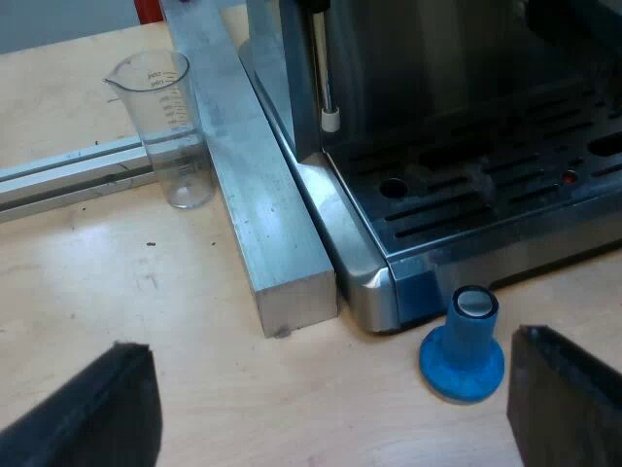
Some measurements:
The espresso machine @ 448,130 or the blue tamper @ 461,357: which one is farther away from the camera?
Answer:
Looks like the espresso machine.
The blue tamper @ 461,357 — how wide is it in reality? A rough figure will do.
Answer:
It measures about 5 cm.
